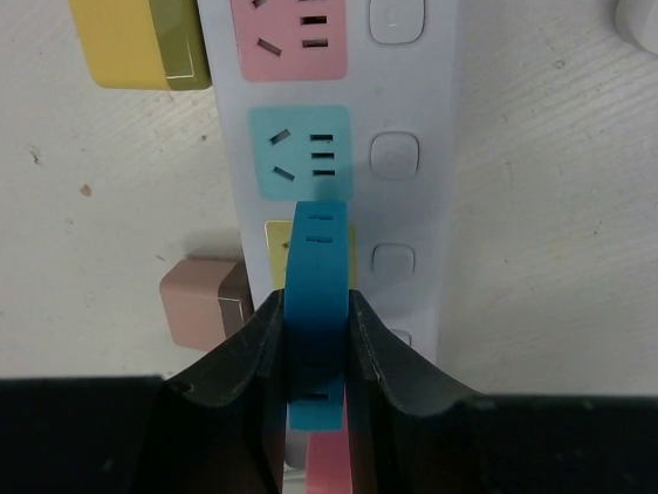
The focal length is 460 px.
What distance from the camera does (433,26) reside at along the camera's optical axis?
123 mm

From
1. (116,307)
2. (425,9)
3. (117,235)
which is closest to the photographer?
(425,9)

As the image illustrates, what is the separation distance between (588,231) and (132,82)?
17.8 centimetres

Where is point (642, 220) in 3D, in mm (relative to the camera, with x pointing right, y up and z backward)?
(120, 10, -177)

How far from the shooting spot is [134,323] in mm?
264

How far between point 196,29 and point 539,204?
0.139 metres

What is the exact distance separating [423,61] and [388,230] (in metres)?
0.056

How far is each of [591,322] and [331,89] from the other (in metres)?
0.159

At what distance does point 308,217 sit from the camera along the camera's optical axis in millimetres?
137

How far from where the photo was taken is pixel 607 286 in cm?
19.6

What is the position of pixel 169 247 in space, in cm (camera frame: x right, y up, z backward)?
(-8.0, 0.0, -22.8)

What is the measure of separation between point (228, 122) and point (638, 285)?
17.7cm

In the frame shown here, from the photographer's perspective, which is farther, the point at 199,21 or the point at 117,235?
the point at 117,235

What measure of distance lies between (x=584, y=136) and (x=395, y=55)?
0.270ft

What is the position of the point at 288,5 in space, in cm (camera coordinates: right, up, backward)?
(-1.1, 6.6, -12.4)

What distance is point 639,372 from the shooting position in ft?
0.714

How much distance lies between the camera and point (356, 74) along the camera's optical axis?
132 millimetres

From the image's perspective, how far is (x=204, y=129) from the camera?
189 millimetres

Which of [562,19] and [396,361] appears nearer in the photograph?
[396,361]

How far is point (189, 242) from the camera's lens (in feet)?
0.732

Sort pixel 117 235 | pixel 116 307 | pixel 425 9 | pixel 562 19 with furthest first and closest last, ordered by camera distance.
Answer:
pixel 116 307
pixel 117 235
pixel 562 19
pixel 425 9

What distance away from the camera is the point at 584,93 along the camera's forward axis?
6.16 inches

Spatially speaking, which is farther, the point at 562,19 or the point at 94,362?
the point at 94,362
